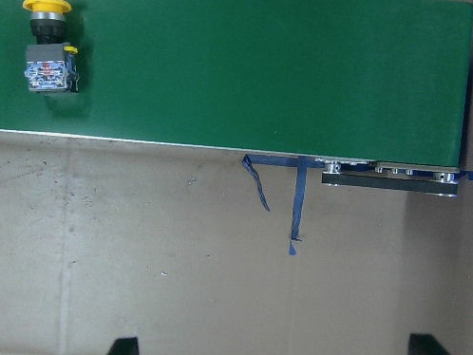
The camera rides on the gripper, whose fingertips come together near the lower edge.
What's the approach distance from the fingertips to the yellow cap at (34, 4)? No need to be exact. 0.25 m.
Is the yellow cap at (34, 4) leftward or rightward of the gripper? Left.
